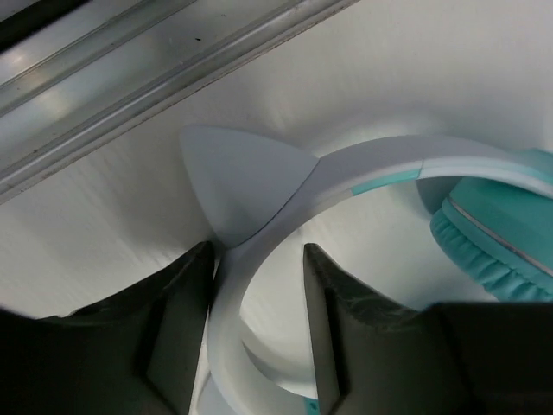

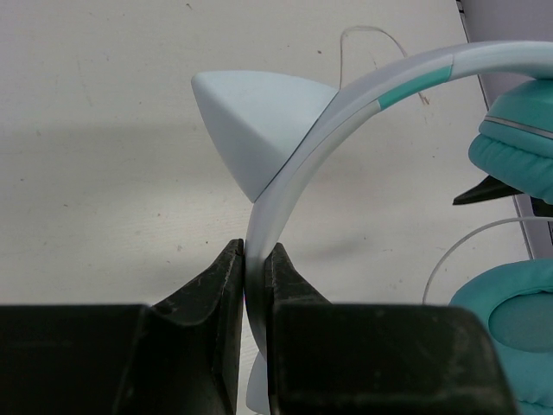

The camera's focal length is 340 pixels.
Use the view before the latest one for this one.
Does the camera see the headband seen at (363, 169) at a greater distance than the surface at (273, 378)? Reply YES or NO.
NO.
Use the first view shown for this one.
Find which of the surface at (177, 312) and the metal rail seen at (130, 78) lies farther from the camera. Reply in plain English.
That would be the metal rail seen at (130, 78).
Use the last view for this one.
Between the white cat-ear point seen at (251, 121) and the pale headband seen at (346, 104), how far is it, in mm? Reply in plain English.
Straight line: 31 mm.
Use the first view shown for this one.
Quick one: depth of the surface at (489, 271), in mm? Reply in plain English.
Maybe 135 mm.
